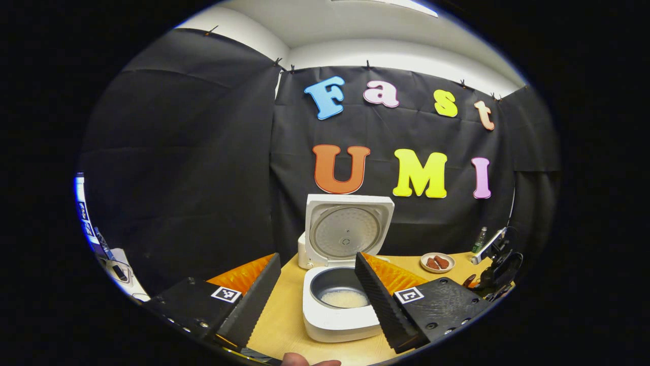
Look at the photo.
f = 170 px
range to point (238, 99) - 0.639 m
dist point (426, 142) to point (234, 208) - 1.085 m
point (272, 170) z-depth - 0.878 m
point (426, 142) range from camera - 0.739 m
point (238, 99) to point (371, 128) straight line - 0.733 m
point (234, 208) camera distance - 0.697 m
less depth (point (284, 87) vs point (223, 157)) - Point (223, 157)
